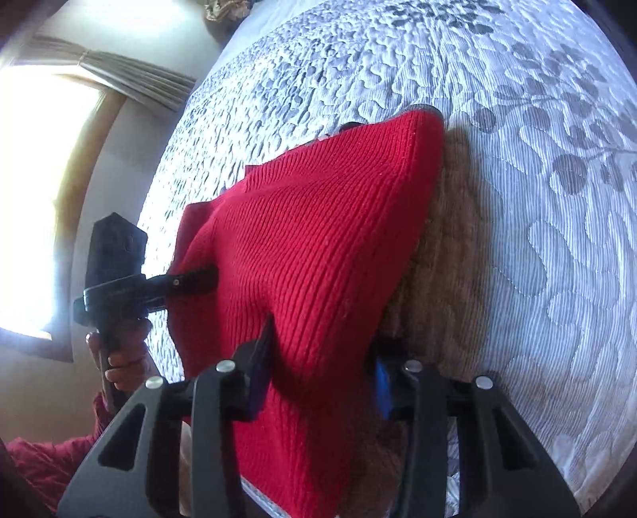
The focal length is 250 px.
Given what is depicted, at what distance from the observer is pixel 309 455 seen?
86 mm

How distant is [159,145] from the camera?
966 mm

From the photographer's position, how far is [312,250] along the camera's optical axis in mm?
103

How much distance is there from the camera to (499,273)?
9.7cm

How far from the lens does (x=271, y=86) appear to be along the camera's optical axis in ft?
0.991

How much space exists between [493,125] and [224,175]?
1.043 ft

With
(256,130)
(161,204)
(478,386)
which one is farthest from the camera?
(161,204)

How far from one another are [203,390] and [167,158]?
75.2 centimetres

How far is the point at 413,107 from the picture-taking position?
0.149 m

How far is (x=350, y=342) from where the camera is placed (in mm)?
93

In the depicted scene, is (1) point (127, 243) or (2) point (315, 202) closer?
(2) point (315, 202)

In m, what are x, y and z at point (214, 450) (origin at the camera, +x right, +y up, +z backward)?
(-0.025, -0.045, -0.042)

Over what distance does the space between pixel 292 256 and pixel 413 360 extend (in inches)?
2.61

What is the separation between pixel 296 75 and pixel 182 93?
111.2cm

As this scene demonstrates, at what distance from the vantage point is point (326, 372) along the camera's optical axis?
8.9cm

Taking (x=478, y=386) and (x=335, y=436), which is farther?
(x=335, y=436)

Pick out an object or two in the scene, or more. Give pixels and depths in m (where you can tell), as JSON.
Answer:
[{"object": "curtain", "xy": [120, 84]}, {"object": "garment", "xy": [319, 247], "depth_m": 0.101}, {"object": "quilt", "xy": [538, 199]}]

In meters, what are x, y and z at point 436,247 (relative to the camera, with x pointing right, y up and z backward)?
(0.063, 0.008, -0.123)
